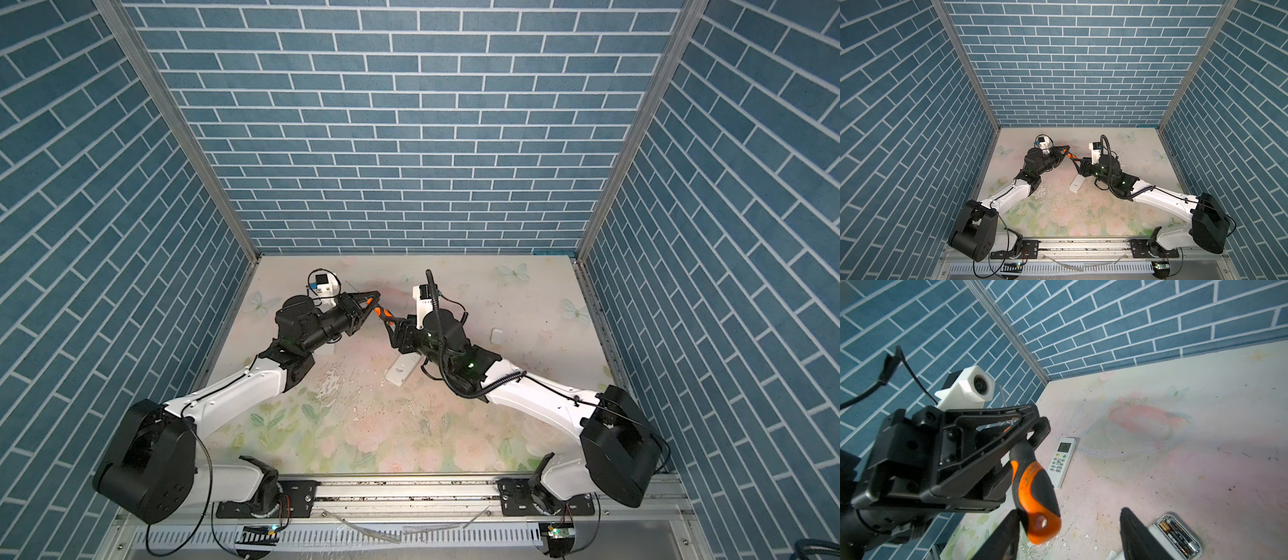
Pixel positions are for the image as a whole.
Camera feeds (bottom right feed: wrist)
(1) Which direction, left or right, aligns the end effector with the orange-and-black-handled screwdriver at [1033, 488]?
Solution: Left, I think.
